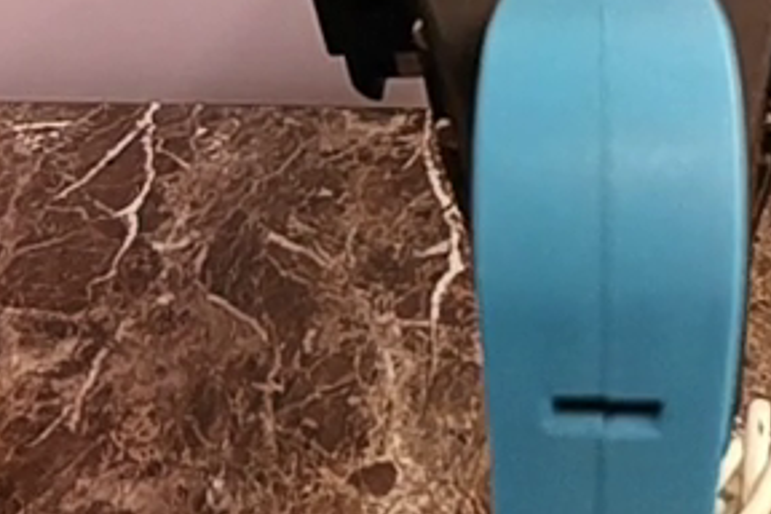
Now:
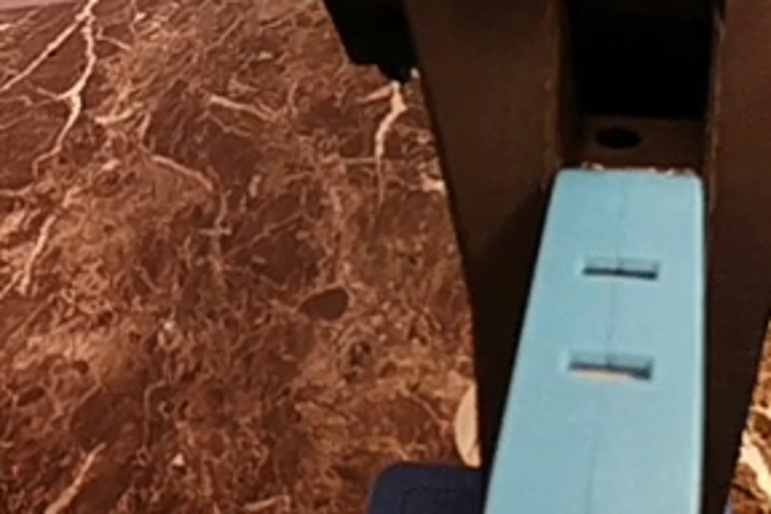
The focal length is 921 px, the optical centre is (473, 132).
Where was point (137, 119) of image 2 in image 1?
[194, 249]
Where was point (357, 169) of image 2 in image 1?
[411, 333]
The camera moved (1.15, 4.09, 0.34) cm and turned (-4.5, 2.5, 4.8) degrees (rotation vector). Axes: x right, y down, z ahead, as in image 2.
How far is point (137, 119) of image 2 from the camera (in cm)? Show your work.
In image 1: (194, 249)
Lens distortion: too large to triangulate
Depth ≈ 41.9 cm
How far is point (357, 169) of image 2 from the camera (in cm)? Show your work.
In image 1: (411, 333)
Lens distortion: small
Corrected for the turn = (411, 333) rotated by (4.5, -2.5, -4.8) degrees = (386, 265)
Disparity in y = 265 − 169 = 96 px
Pixels from centre = 265 − 132 = 133 px
Depth = (focal length × move down − pixels from centre × move ahead) / disparity = (921 × 4.09 − 133 × 0.34) / 96 = (3766.89 − 45.22) / 96 = 3721.67 / 96 = 38.8 cm
